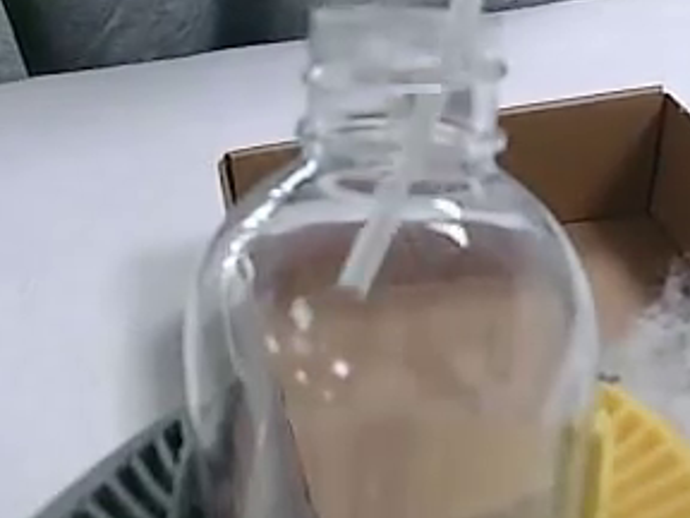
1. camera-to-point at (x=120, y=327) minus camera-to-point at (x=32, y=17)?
-146 millimetres
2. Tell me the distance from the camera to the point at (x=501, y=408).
107 millimetres
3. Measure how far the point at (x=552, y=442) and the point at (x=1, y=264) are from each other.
325 millimetres
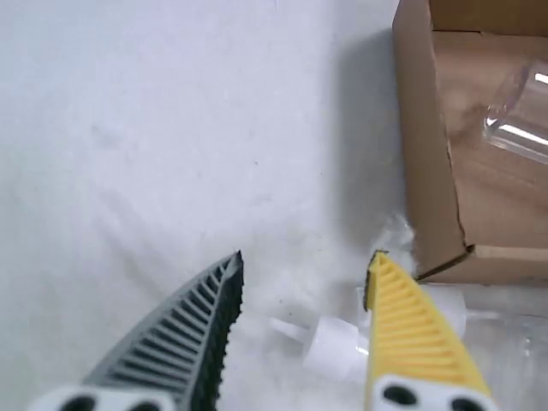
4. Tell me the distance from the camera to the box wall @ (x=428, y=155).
190 millimetres
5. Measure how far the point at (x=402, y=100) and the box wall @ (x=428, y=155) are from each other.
59 millimetres
